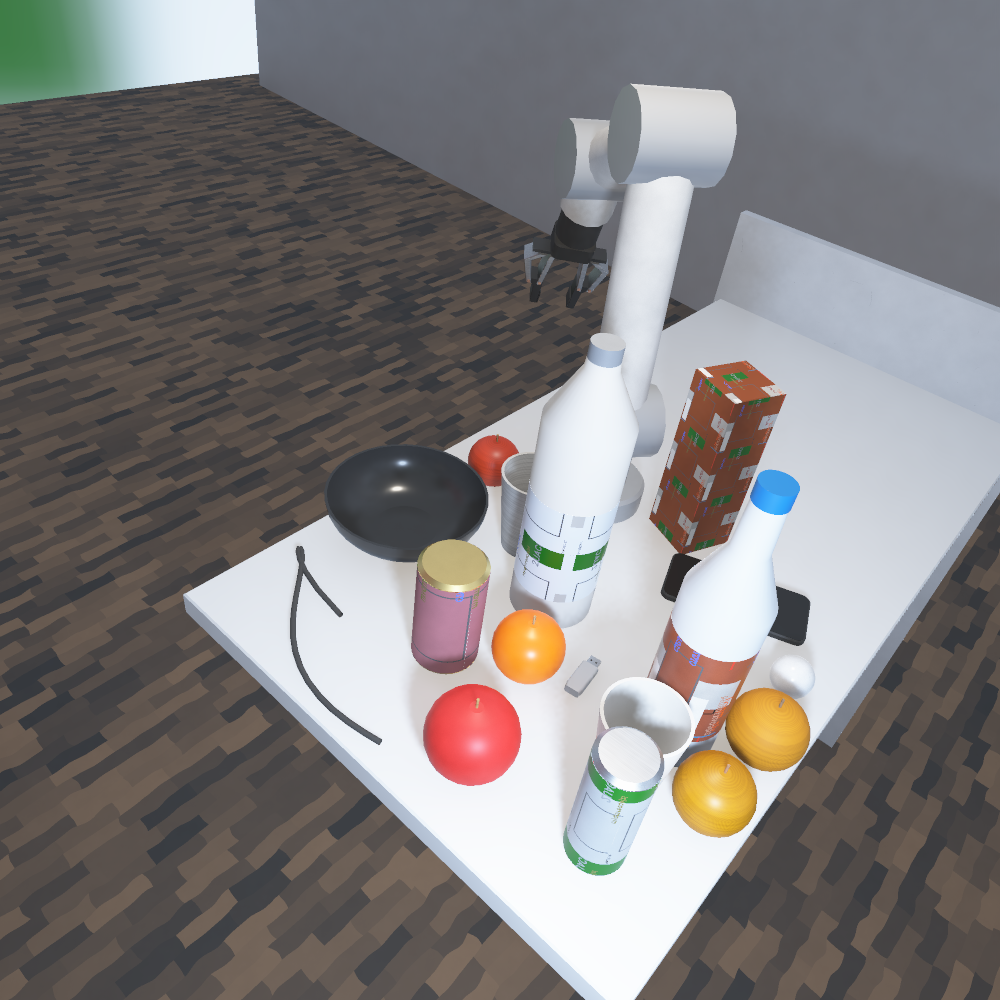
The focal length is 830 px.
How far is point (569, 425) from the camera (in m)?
0.71
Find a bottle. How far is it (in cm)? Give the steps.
Pixel: (575, 487)
Opposite edges: (532, 466), (621, 491)
Span in pixels = sqrt((621 - 532)**2 + (491 - 466)**2) = 92 px
True span ~ 8.4 cm
Distance = focal length * true span / span in pixels = 830 * 8.4 / 92 = 75.8 cm
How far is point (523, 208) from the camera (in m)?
3.82
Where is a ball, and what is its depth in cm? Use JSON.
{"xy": [792, 676], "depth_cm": 79.7}
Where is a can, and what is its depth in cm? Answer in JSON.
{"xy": [449, 605], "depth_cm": 72.9}
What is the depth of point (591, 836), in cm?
62.6
